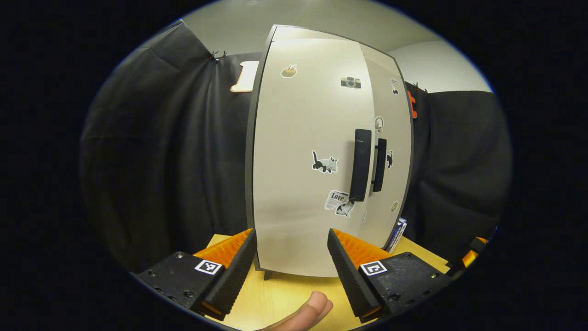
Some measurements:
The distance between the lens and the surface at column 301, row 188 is two hundred forty-five millimetres.
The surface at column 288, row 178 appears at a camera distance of two hundred forty-five millimetres.
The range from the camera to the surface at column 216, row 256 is seventy-seven millimetres.
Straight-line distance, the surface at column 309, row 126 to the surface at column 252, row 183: one hundred forty-seven millimetres.
